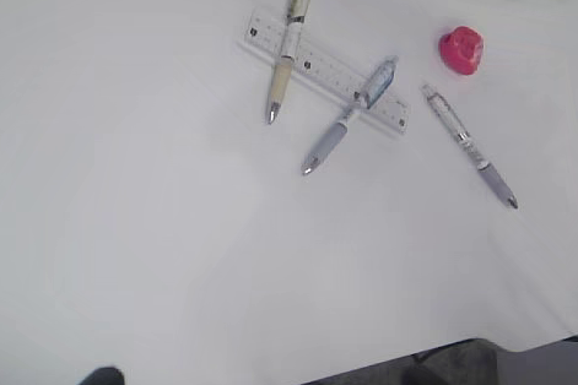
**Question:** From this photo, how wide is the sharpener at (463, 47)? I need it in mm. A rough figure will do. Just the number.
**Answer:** 42

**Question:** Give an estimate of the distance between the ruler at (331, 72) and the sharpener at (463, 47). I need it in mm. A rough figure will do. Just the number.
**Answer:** 148

